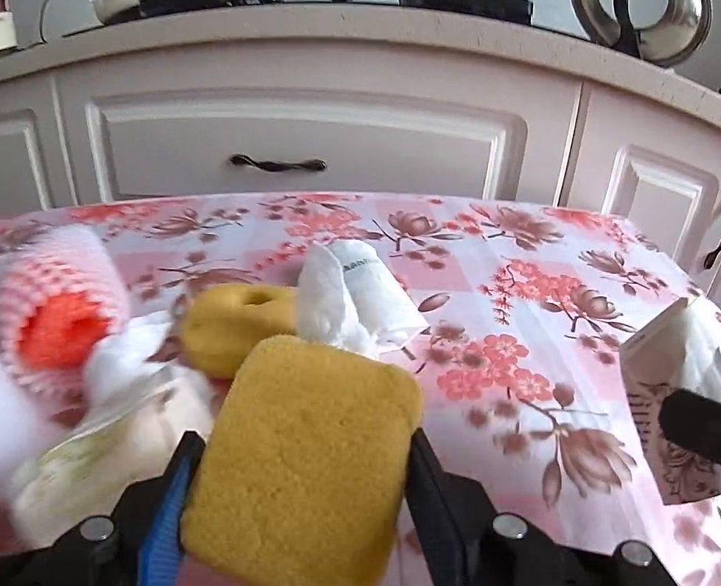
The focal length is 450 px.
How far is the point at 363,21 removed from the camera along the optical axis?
1.425 feet

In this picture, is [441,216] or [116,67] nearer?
[441,216]

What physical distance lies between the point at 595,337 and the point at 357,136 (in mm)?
373

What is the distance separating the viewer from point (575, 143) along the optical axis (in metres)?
0.49

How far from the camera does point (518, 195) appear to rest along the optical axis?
0.54m

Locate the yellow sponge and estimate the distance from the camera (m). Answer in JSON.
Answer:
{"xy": [303, 468], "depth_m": 0.099}

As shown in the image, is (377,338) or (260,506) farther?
(377,338)

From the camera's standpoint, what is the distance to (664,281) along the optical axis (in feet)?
1.27

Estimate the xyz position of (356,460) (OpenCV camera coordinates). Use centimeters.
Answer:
(0.0, 3.9, 10.2)

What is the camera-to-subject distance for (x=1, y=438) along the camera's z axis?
14.8 centimetres

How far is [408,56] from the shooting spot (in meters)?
0.47

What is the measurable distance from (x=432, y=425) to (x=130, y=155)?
0.60m

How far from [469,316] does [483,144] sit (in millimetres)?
301

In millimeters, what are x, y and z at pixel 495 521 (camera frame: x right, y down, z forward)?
(27, 43, 77)

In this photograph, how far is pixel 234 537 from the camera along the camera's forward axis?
8.6cm

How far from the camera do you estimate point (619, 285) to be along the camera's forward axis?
0.36 m

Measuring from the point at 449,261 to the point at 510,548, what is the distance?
30.7cm

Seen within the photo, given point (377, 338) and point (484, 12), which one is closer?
point (377, 338)
